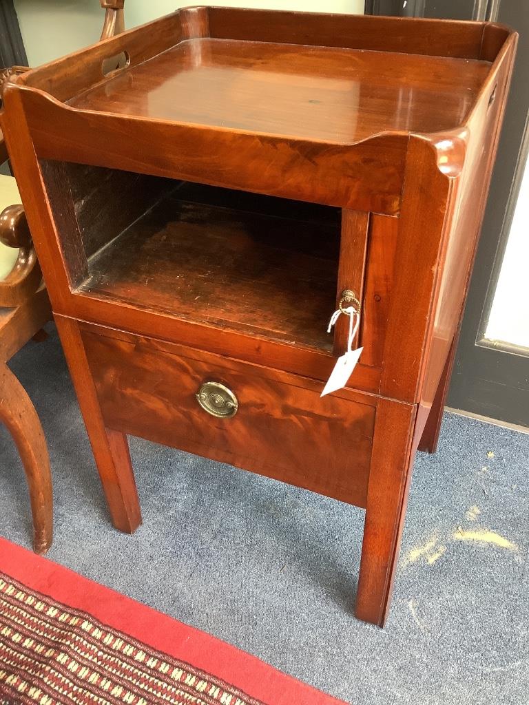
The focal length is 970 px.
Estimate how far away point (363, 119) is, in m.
1.076
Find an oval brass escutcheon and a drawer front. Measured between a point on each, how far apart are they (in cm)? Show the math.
Oval brass escutcheon: at (217, 400), depth ≈ 121.1 cm
Drawer front: at (256, 426), depth ≈ 121.6 cm
Gap across the image ≈ 5.9 cm
Depth gap = 121.6 - 121.1 = 0.5 cm
Distance = sqrt(gap across the image^2 + depth gap^2) = sqrt(5.9^2 + 0.5^2) = 5.9 cm
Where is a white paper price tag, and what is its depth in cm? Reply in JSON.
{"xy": [348, 354], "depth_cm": 106.0}
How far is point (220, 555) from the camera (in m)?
1.471
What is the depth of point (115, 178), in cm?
123.7
